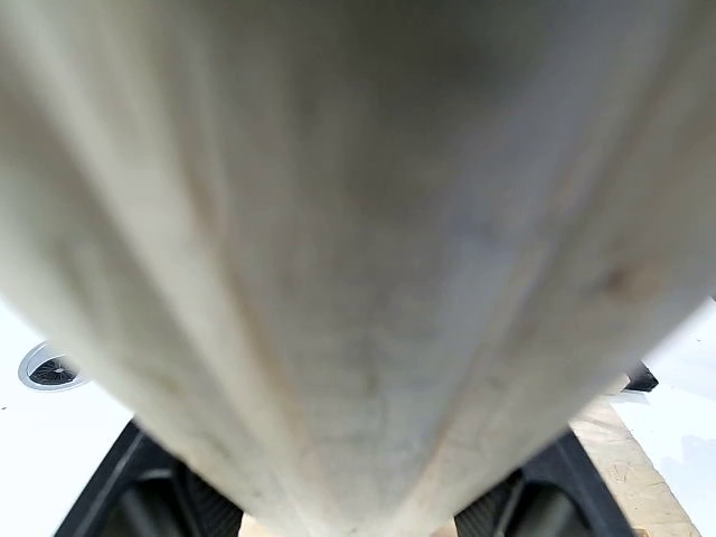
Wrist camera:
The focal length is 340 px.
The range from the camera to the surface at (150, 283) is 5.1 centimetres.
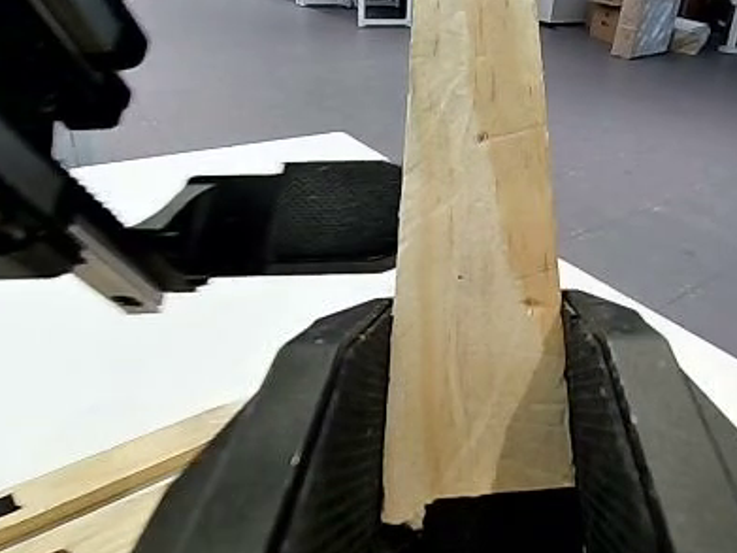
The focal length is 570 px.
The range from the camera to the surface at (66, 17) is 12.5 centimetres.
